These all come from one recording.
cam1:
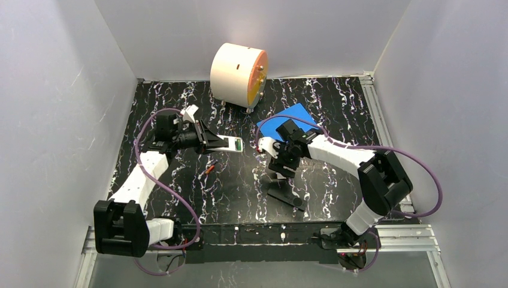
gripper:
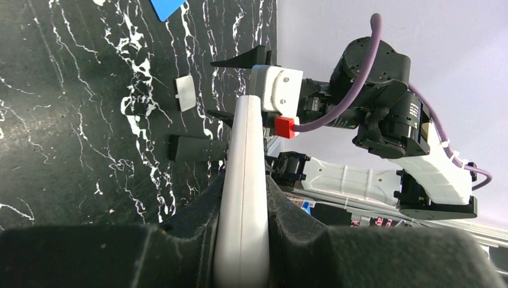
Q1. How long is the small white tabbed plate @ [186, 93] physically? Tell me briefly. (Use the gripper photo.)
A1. About 5cm.

